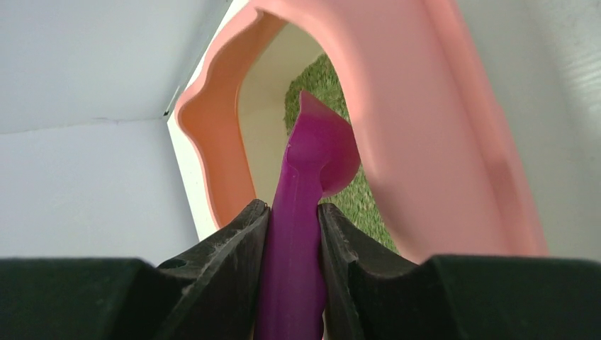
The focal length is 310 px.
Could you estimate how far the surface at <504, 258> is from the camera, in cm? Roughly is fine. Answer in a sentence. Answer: The range from the camera to the surface at <504, 258> is 3 centimetres.
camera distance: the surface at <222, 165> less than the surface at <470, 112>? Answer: nope
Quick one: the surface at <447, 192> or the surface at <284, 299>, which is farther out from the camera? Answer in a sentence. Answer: Ranking the surface at <284, 299> and the surface at <447, 192> by depth, the farther comes out as the surface at <447, 192>.
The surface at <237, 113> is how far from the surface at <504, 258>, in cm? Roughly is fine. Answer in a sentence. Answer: The direct distance between the surface at <504, 258> and the surface at <237, 113> works out to 36 centimetres.
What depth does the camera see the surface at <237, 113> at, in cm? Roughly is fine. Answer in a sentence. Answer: The z-distance from the camera to the surface at <237, 113> is 37 centimetres.
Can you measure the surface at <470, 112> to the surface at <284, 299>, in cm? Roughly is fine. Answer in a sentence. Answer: Going straight from the surface at <470, 112> to the surface at <284, 299> covers 13 centimetres.
